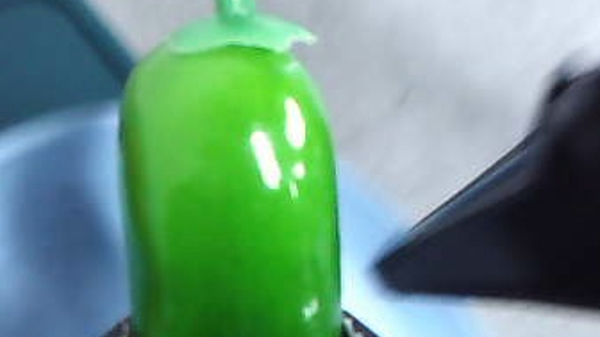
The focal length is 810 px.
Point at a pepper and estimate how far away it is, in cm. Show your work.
Location: (231, 284)
Edges: (129, 257), (339, 243)
Size in pixels = √((339 − 129)² + (257 − 243)²) = 210 px
Physical size ≈ 2.9 cm
Distance = focal length × physical size ÷ size in pixels = 810 × 2.9 ÷ 210 = 11.2 cm
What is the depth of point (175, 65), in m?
0.111
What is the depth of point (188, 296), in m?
0.107
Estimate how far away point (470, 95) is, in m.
0.498
